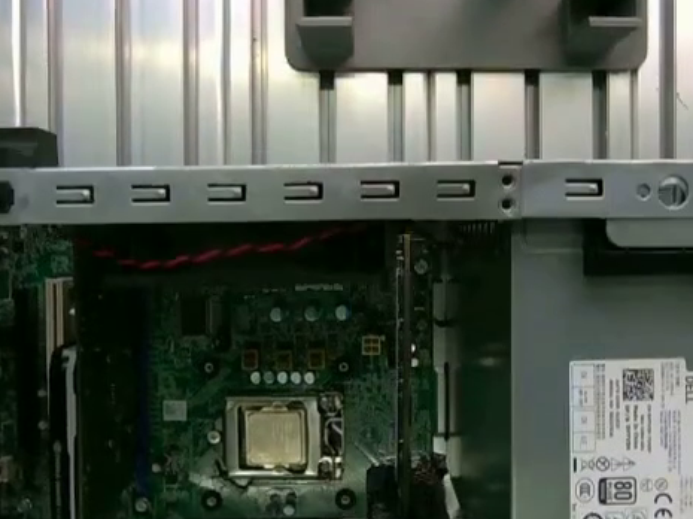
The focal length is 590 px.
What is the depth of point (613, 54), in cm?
33.5
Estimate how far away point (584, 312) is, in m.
0.19
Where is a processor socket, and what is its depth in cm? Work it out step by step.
Pixel: (271, 433)
Edges: (225, 436), (319, 436)
Size in the image = 319 - 225 = 94 px
True size: about 5.2 cm
Depth = focal length * true size / size in the image = 590 * 5.2 / 94 = 32.6 cm
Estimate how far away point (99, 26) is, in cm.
33.8
